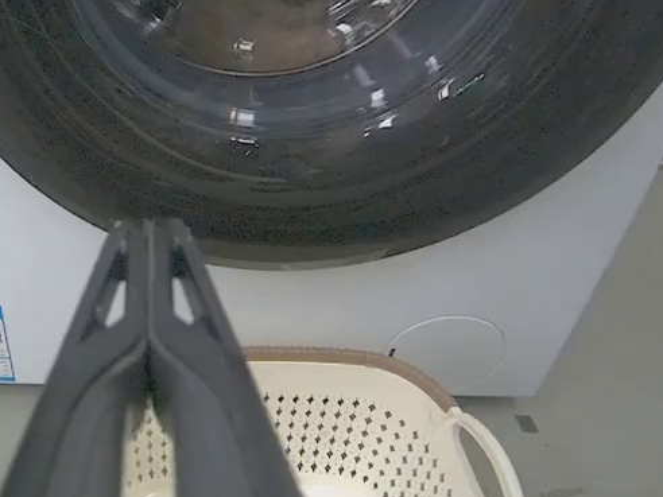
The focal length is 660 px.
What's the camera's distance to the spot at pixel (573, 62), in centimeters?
45.1 centimeters.

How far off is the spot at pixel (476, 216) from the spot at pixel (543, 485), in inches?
13.3 inches.

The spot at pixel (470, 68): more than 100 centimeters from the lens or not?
No.

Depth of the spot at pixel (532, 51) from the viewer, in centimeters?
45.1 centimeters.

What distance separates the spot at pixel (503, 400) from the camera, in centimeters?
79.1 centimeters.

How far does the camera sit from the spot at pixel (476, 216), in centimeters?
51.2 centimeters.

